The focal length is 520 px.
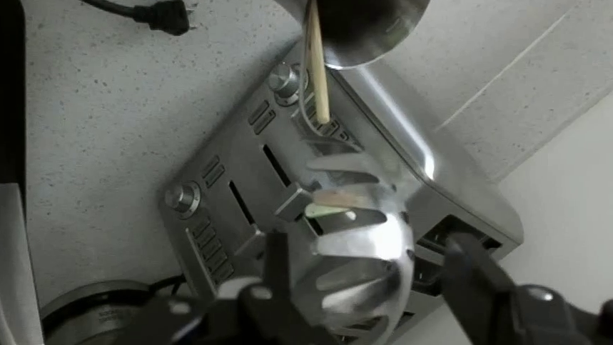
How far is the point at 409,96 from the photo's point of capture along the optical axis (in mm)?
512

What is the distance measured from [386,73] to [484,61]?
0.618 feet

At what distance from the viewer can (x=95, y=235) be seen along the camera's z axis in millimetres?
526

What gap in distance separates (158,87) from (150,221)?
0.167 m

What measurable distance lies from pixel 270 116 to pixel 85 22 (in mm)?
163

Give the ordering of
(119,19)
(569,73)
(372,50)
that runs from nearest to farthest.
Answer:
(372,50)
(119,19)
(569,73)

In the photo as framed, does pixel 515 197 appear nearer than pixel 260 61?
No

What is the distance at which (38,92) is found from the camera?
396mm

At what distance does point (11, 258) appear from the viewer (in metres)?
0.358

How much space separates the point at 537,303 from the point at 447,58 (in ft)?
1.675

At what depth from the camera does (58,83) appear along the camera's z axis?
0.399 metres

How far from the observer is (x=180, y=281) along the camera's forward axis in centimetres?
63.5

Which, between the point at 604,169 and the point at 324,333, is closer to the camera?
the point at 324,333

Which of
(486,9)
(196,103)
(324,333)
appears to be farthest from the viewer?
(486,9)

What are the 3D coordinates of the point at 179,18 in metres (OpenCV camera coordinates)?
(-0.094, -0.113, 0.387)

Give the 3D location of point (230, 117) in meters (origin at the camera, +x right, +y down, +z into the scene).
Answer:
(-0.073, -0.052, 0.503)

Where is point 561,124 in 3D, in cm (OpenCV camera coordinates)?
(28.3, -5.2, 61.0)

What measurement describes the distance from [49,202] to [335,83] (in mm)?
282

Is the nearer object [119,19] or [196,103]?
[119,19]

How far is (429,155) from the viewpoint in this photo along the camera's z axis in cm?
39.4

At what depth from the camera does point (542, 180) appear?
0.611m

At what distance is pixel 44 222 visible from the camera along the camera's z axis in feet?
1.586

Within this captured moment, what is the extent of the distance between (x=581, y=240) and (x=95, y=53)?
1.671 ft
